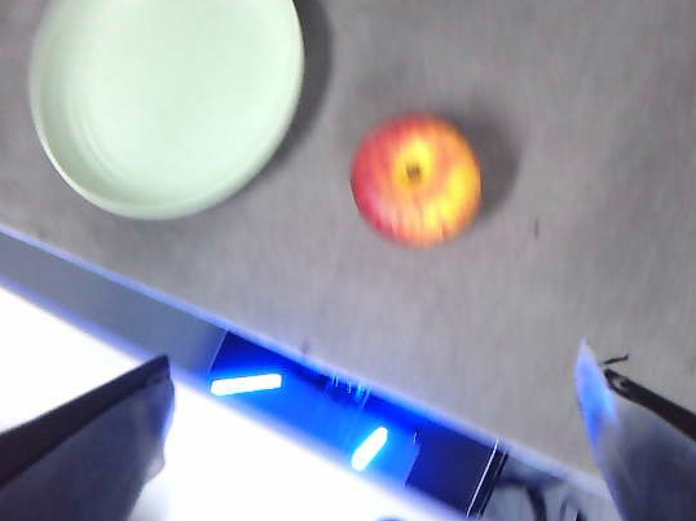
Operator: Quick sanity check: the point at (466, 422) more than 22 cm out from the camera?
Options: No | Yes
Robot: Yes
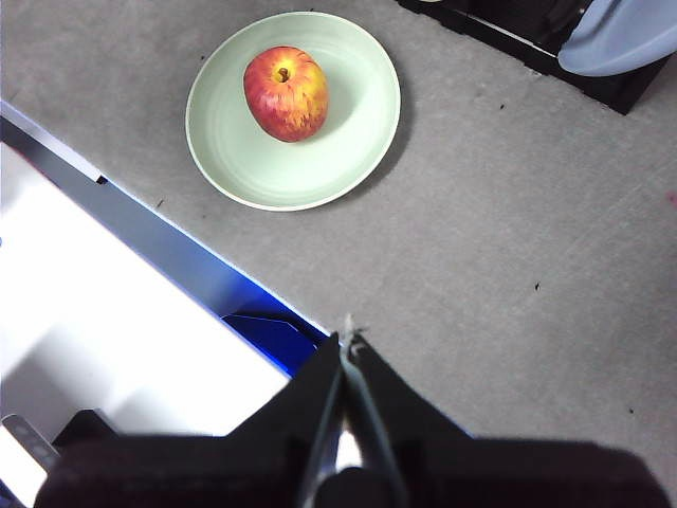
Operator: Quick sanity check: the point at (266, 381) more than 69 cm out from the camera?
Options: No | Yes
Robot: No
